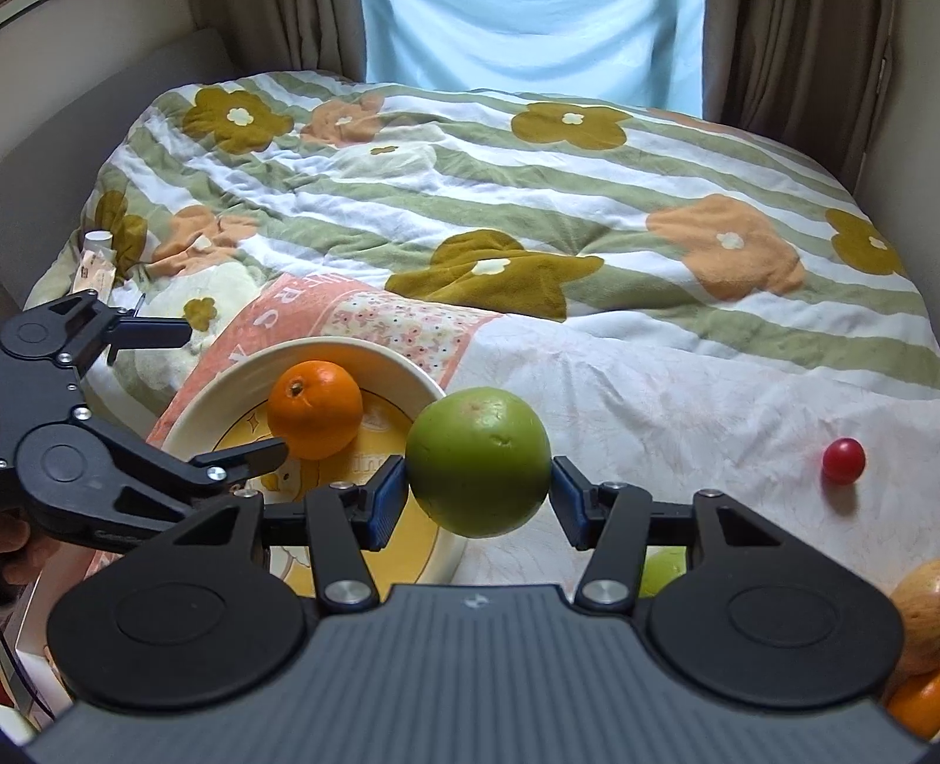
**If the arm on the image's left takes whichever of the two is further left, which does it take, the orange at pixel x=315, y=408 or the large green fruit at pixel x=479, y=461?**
the orange

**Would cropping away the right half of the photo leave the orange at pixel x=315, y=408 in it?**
yes

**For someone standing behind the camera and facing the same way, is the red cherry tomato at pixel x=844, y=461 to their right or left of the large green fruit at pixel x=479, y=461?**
right

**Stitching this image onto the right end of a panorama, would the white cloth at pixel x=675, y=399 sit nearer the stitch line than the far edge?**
no

